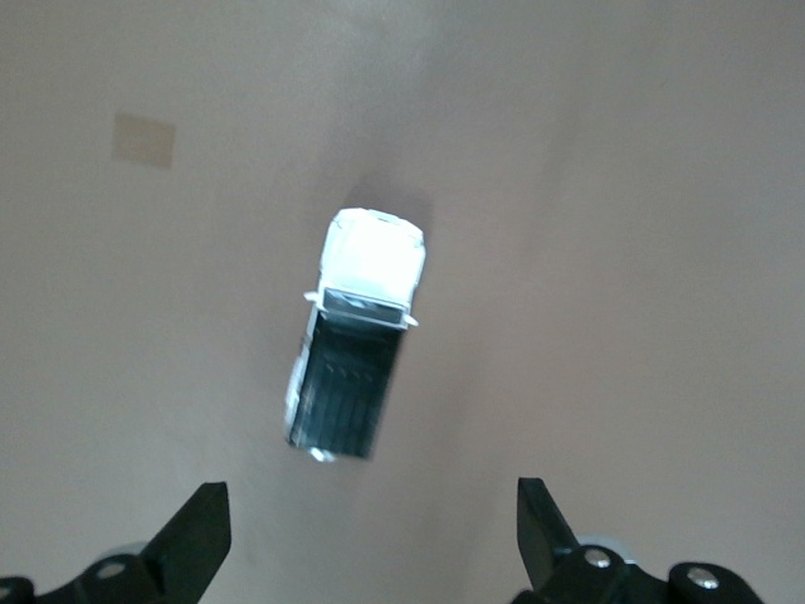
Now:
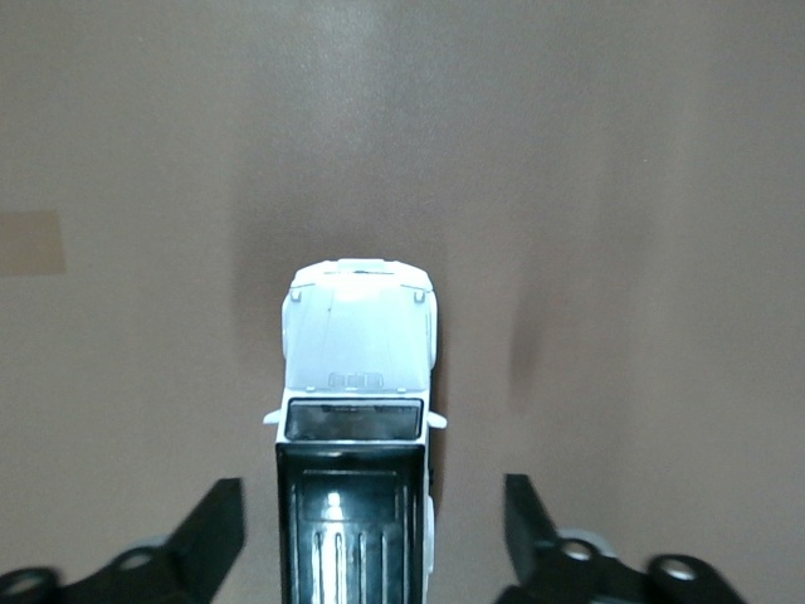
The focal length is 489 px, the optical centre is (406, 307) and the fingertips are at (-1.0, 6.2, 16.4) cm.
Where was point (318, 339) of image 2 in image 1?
[350, 254]
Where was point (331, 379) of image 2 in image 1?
[352, 281]
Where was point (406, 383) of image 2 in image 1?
[398, 295]
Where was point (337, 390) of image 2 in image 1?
[354, 289]
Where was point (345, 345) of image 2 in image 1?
[365, 262]
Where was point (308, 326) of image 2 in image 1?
[346, 245]
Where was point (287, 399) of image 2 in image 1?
[323, 287]
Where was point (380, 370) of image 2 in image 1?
[383, 283]
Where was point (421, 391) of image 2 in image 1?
[406, 302]
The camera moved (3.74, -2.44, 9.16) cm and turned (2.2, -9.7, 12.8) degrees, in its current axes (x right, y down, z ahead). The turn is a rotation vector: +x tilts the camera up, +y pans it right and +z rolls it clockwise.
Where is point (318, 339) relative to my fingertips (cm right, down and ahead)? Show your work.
In image 1: (350, 254)
Lens distortion: small
With the camera's turn undone = (350, 254) rotated by (-2.2, 9.7, -12.8) degrees = (424, 278)
Parallax in x = 424 - 318 = 106 px
Pixels from centre = 424 - 406 = 18 px
Depth = (focal length × move right - pixels from centre × move ahead) / parallax = (489 × 3.74 - 18 × 9.16) / 106 = (1828.86 - 164.88) / 106 = 1663.98 / 106 = 15.7 cm
Right of the camera = (x - centre x) × depth / focal length = (318 - 406) × 15.7 / 489 = -2.8 cm
Down from the camera = (y - centre y) × depth / focal length = (339 - 307) × 15.7 / 489 = 1.0 cm
Offset = (right, down, depth) - fingertips = (-2.8, 1.0, 15.7) - (-1.0, 6.2, 16.4) = (-1.8, -5.2, -0.7) cm
Between the fingers? no
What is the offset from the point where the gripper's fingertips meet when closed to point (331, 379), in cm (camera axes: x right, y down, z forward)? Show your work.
In image 1: (352, 281)
Lens distortion: small
With the camera's turn undone = (352, 281) rotated by (-2.2, 9.7, -12.8) degrees = (432, 303)
Parallax in x = 432 - 331 = 101 px
Pixels from centre = 432 - 406 = 26 px
Depth = (focal length × move right - pixels from centre × move ahead) / parallax = (489 × 3.74 - 26 × 9.16) / 101 = (1828.86 - 238.16) / 101 = 1590.7 / 101 = 15.7 cm
Right of the camera = (x - centre x) × depth / focal length = (331 - 406) × 15.7 / 489 = -2.4 cm
Down from the camera = (y - centre y) × depth / focal length = (379 - 307) × 15.7 / 489 = 2.3 cm
Offset = (right, down, depth) - fingertips = (-2.4, 2.3, 15.7) - (-1.0, 6.2, 16.4) = (-1.4, -3.9, -0.7) cm
Between the fingers? no
